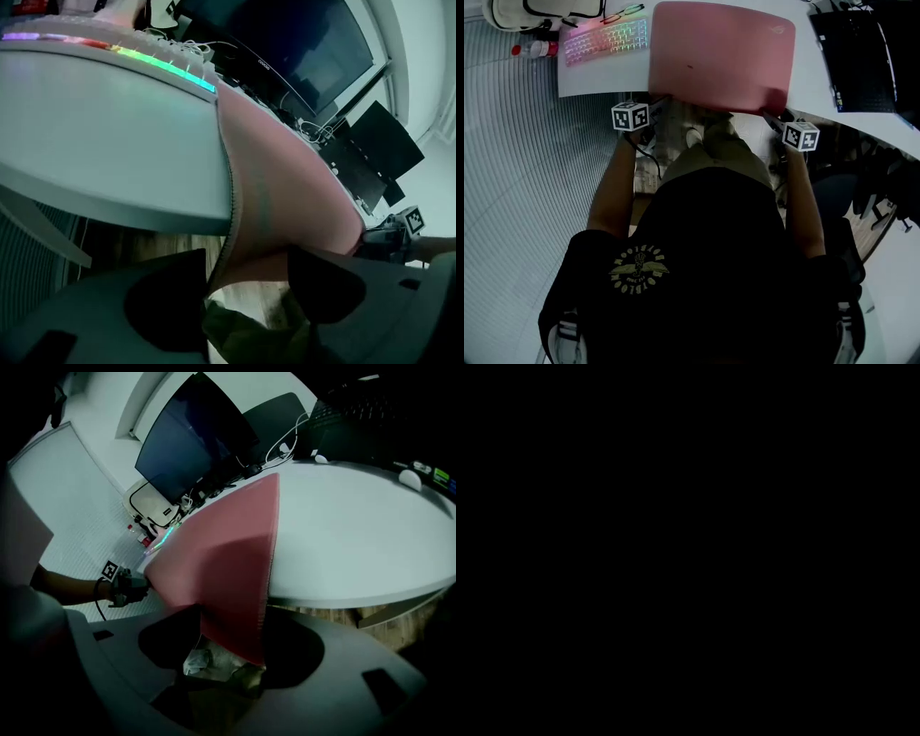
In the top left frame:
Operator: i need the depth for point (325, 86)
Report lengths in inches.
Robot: Its depth is about 14.4 inches.
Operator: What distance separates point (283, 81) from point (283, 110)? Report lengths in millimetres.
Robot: roughly 135 millimetres
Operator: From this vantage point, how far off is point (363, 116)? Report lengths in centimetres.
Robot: It's roughly 44.3 centimetres from the lens.
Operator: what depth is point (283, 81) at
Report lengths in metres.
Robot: About 0.373 metres from the camera.
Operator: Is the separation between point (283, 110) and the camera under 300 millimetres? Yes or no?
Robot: No.
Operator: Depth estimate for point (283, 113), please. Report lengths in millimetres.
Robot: Depth: 488 millimetres.
